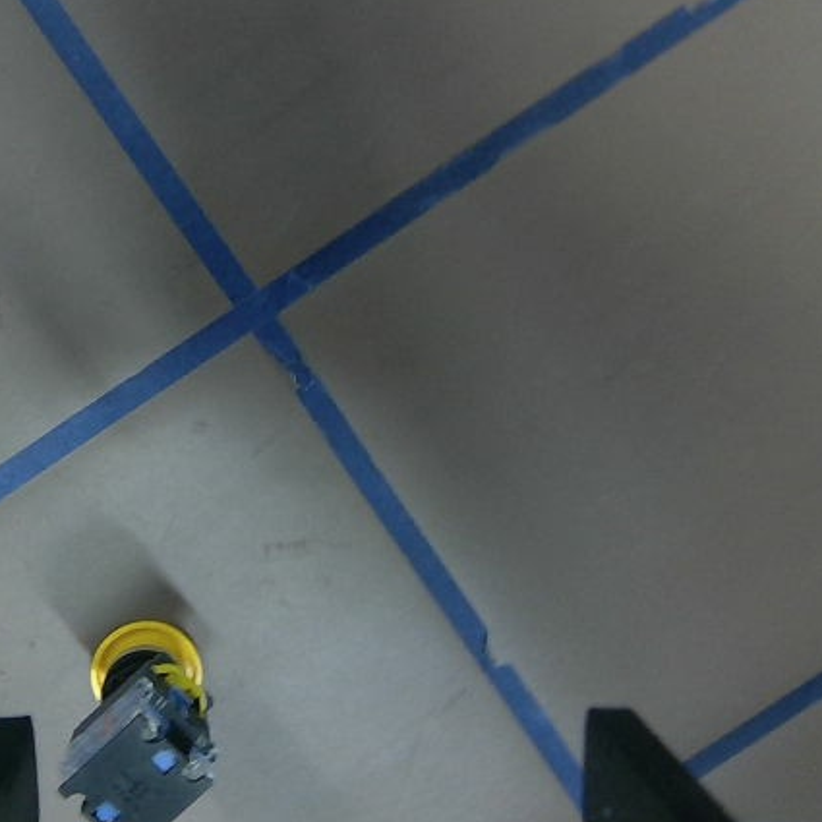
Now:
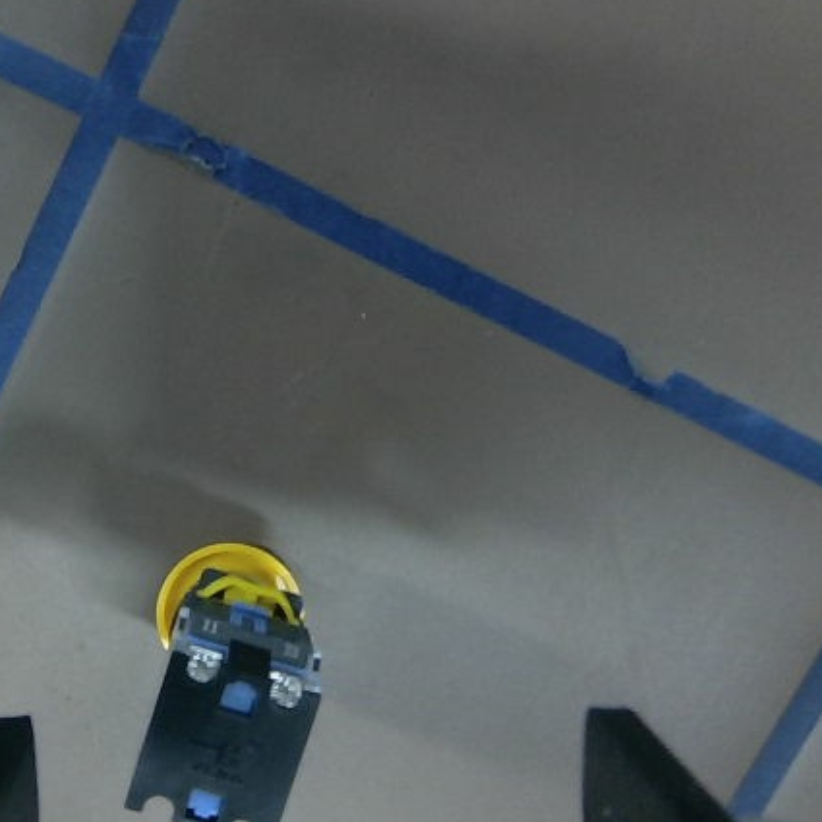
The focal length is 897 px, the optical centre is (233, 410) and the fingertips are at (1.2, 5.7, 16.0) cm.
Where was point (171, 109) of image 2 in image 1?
[293, 335]
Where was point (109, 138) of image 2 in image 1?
[243, 329]
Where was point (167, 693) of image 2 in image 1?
[122, 738]
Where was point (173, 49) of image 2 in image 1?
[316, 301]
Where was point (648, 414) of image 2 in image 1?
[479, 681]
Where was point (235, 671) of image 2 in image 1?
[168, 743]
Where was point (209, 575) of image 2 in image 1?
[159, 657]
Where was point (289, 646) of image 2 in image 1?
[200, 737]
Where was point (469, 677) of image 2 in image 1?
[278, 791]
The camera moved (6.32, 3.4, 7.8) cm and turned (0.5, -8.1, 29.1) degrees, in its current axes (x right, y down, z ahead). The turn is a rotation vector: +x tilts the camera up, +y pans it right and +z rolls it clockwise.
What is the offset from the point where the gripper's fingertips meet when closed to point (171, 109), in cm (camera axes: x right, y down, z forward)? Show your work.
In image 1: (293, 335)
Lens distortion: small
With the camera's turn undone = (293, 335) rotated by (-0.5, 8.1, -29.1) degrees = (374, 290)
Parallax in x = 374 − 171 = 203 px
Pixels from centre = 374 − 233 = 141 px
Depth = (focal length × move right − pixels from centre × move ahead) / parallax = (897 × 6.32 − 141 × 7.8) / 203 = (5669.04 − 1099.8) / 203 = 4569.24 / 203 = 22.5 cm
Right of the camera = (x − centre x) × depth / focal length = (171 − 233) × 22.5 / 897 = -1.6 cm
Down from the camera = (y − centre y) × depth / focal length = (109 − 410) × 22.5 / 897 = -7.6 cm
Offset = (right, down, depth) − fingertips = (-1.6, -7.6, 22.5) − (1.2, 5.7, 16.0) = (-2.8, -13.3, 6.5) cm
Would the fingertips close on that exact spot? no
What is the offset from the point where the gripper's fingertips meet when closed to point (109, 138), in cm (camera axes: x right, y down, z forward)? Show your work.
In image 1: (243, 329)
Lens distortion: small
With the camera's turn undone = (243, 329) rotated by (-0.5, 8.1, -29.1) degrees = (326, 310)
Parallax in x = 326 − 109 = 217 px
Pixels from centre = 326 − 233 = 93 px
Depth = (focal length × move right − pixels from centre × move ahead) / parallax = (897 × 6.32 − 93 × 7.8) / 217 = (5669.04 − 725.4) / 217 = 4943.64 / 217 = 22.8 cm
Right of the camera = (x − centre x) × depth / focal length = (109 − 233) × 22.8 / 897 = -3.2 cm
Down from the camera = (y − centre y) × depth / focal length = (138 − 410) × 22.8 / 897 = -6.9 cm
Offset = (right, down, depth) − fingertips = (-3.2, -6.9, 22.8) − (1.2, 5.7, 16.0) = (-4.4, -12.6, 6.8) cm
Would the fingertips close on that exact spot? no
